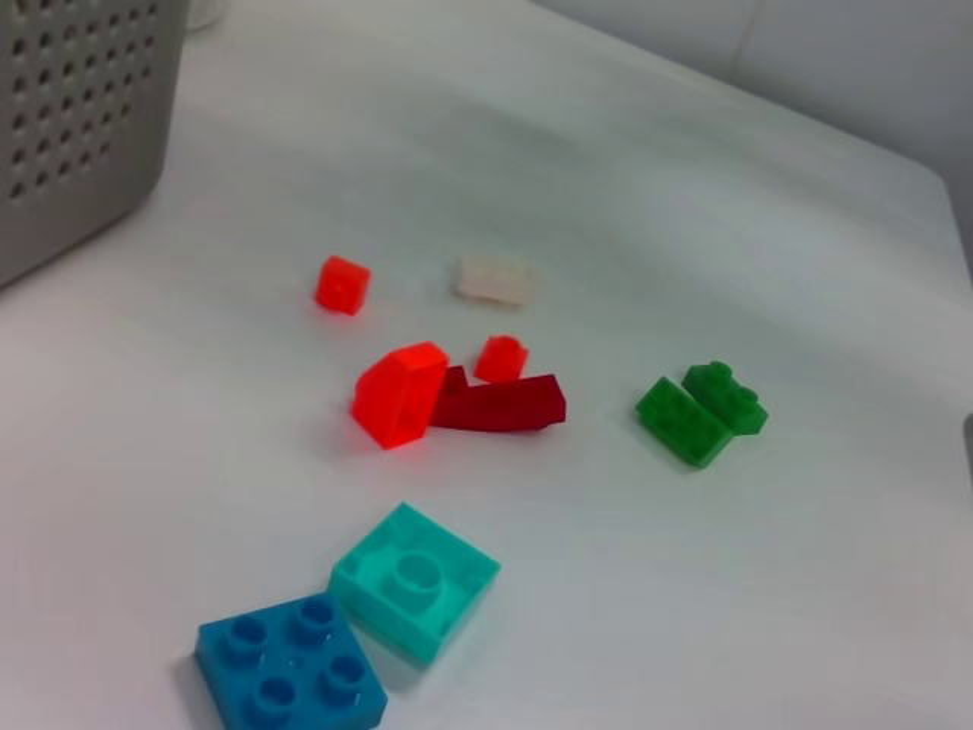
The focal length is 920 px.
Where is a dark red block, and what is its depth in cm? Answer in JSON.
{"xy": [528, 403], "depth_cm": 30.3}
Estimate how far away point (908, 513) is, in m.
0.343
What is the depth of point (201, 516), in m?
0.239
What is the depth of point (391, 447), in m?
0.281
